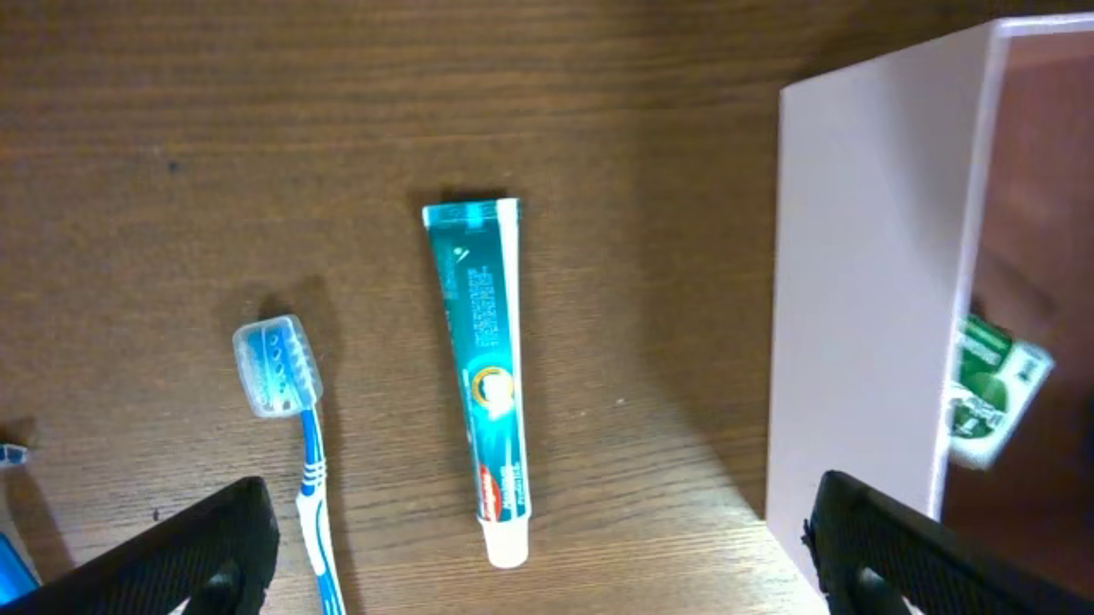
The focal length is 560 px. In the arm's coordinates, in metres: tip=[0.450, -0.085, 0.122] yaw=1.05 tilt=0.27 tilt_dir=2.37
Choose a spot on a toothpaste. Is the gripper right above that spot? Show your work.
Toothpaste: at (484, 369)
Spot straight below the gripper: (525, 327)
Gap right in the image ≈ -0.016 m
Gap up in the image ≈ -0.013 m
Image right, in the arm's axes = (cos(yaw), sin(yaw)) = (cos(1.05), sin(1.05)) = (0.498, 0.867)
Image up, in the arm's axes = (-sin(yaw), cos(yaw)) = (-0.867, 0.498)
Move = gap right · image right + gap up · image up = -0.016 · (0.498, 0.867) + (-0.013) · (-0.867, 0.498) = (0.003, -0.020) m
Target = tip + move = (0.450, -0.085) + (0.003, -0.020) = (0.453, -0.105) m
Distance to move = √(0.003² + (-0.020)²) = 0.02022 m
Lined up (within 0.02 m)? 0.02022 ≥ 0.02, so no
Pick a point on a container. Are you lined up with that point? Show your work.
Container: at (864, 292)
Spot straight below the gripper: (525, 327)
Gap right in the image ≈ 0.102 m
Gap up in the image ≈ 0.024 m
Image right, in the arm's axes = (cos(yaw), sin(yaw)) = (cos(1.05), sin(1.05)) = (0.498, 0.867)
Image up, in the arm's axes = (-sin(yaw), cos(yaw)) = (-0.867, 0.498)
Move = gap right · image right + gap up · image up = 0.102 · (0.498, 0.867) + 0.024 · (-0.867, 0.498) = (0.030, 0.100) m
Target = tip + move = (0.450, -0.085) + (0.030, 0.100) = (0.480, 0.015) m
Distance to move = √(0.030² + 0.100²) = 0.104 m
Lined up (within 0.02 m)? 0.104 ≥ 0.02, so no
